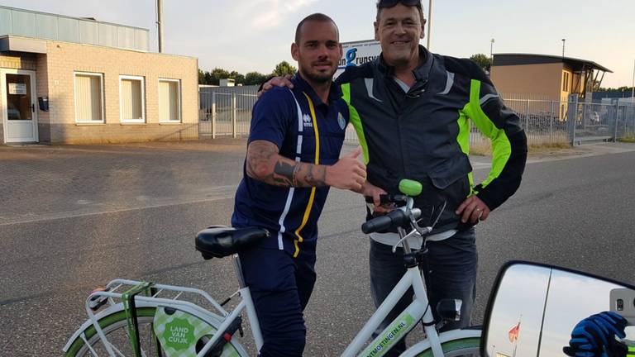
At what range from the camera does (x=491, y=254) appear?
5770 millimetres

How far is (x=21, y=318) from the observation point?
3955mm

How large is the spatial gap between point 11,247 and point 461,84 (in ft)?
17.5

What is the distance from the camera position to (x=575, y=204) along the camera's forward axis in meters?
8.82

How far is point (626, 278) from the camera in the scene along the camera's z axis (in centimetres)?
495

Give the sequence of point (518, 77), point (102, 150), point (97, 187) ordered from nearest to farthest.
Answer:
point (97, 187) → point (102, 150) → point (518, 77)

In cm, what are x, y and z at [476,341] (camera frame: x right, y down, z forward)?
(57, 58, 193)

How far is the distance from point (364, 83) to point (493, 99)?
2.01 ft

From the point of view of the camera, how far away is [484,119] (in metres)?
2.60

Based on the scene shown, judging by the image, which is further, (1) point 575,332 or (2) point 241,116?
(2) point 241,116

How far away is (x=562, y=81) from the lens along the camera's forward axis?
43.3 metres

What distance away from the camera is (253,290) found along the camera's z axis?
223cm

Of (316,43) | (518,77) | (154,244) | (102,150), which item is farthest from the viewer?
(518,77)

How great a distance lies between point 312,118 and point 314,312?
2.32 metres

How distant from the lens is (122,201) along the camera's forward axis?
8.85 meters

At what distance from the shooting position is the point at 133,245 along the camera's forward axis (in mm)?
5996

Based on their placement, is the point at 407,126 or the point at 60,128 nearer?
the point at 407,126

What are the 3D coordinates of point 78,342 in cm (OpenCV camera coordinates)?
(-110, 76, 251)

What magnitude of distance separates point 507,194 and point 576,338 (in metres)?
1.60

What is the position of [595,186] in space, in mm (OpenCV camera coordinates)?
(5646, 159, 10984)

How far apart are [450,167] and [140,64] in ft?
66.0

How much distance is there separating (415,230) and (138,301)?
4.15 feet

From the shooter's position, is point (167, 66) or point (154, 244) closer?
point (154, 244)
